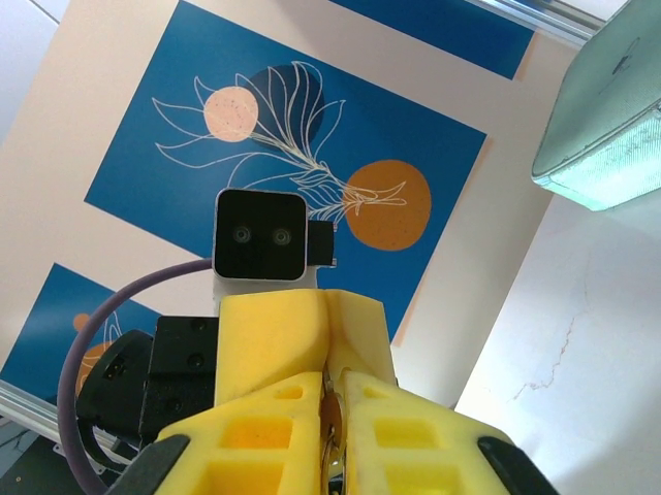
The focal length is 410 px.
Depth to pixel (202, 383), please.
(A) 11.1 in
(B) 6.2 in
B
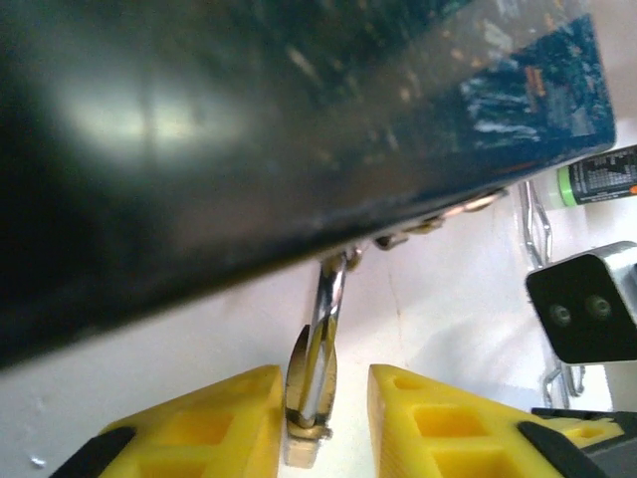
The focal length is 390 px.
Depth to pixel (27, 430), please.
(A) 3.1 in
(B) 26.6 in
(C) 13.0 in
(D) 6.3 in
A
